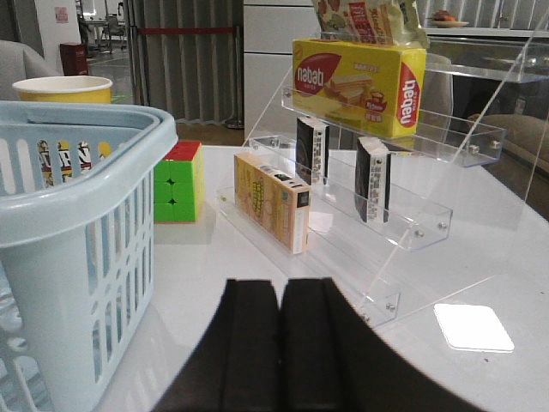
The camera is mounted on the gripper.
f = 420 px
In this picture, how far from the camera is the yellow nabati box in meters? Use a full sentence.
The yellow nabati box appears at a camera distance of 0.482 meters.
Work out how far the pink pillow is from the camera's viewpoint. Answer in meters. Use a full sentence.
I can't answer that: there isn't a pink pillow in the photo.
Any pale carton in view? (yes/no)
yes
